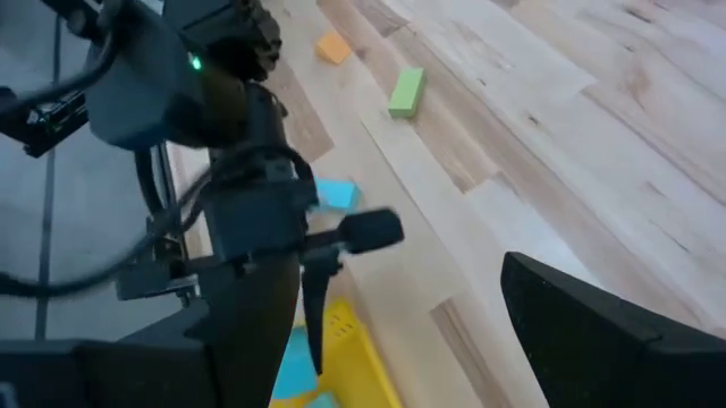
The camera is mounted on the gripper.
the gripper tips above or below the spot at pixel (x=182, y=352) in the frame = Above.
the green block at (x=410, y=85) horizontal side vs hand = Right.
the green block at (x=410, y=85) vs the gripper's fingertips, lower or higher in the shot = Higher.
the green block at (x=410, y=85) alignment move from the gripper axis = 4 centimeters to the right, then 4 centimeters up.
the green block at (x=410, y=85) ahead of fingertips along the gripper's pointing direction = 37 centimeters.
